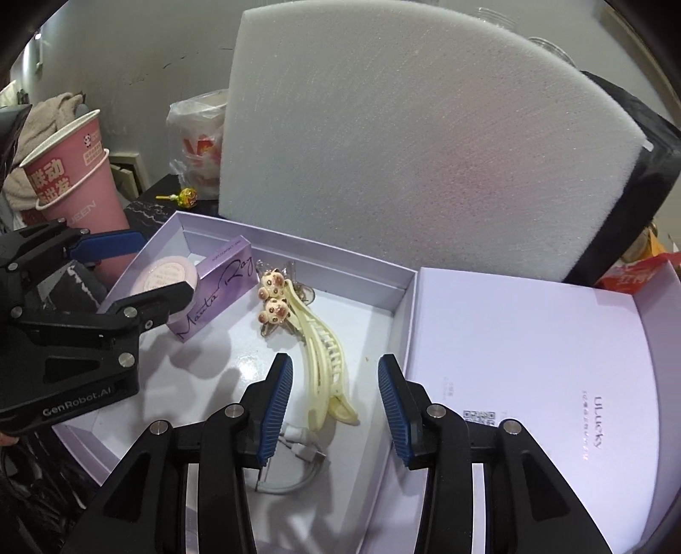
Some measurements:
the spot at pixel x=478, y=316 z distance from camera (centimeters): 14.8
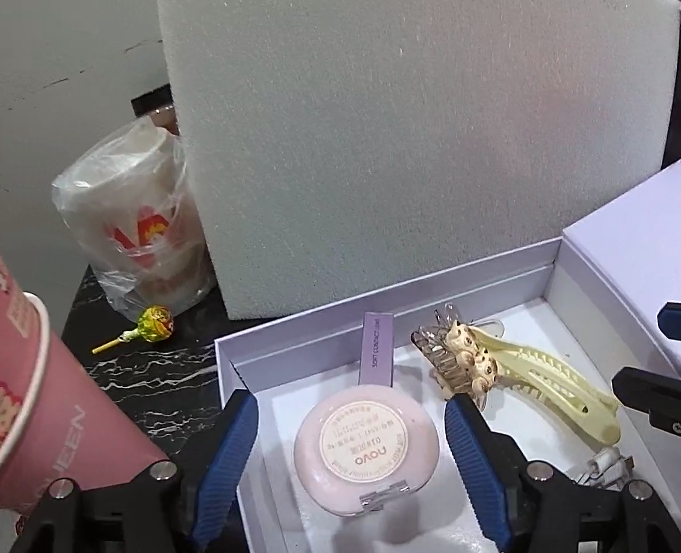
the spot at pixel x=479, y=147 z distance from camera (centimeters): 19.3
